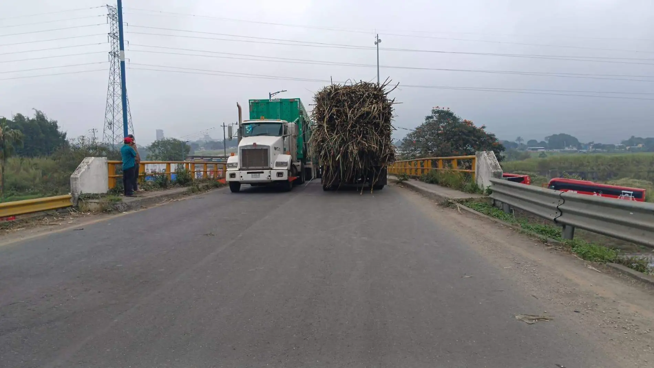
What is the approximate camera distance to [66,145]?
2398 cm

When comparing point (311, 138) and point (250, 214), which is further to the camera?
point (311, 138)

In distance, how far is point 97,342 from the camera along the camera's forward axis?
3717 millimetres

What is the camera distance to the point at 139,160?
13453 millimetres

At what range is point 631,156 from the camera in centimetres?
1631

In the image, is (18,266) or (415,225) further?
(415,225)

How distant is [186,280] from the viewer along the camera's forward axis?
5395mm

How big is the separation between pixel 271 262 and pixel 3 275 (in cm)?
341

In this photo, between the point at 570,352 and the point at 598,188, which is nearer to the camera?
the point at 570,352

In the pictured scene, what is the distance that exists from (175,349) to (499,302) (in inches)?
127

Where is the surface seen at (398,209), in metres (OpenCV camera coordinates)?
(1.89, 0.68, 11.62)

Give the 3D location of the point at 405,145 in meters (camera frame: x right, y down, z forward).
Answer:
(6.16, -3.04, 34.44)

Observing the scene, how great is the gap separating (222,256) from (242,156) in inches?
404

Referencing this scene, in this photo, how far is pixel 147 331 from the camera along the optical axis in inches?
155

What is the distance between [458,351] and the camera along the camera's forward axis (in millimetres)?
3537

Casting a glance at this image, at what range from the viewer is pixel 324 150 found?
1535 cm

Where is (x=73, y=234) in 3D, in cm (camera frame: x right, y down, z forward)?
(-479, 96, 828)

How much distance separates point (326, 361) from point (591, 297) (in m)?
3.14

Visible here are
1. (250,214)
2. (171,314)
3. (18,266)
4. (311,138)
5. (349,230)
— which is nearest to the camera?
(171,314)

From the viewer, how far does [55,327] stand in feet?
13.1

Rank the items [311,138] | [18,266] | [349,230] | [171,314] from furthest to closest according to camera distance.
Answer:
[311,138] → [349,230] → [18,266] → [171,314]

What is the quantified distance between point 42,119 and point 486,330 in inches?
1380

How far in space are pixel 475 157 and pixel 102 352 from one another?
1154cm
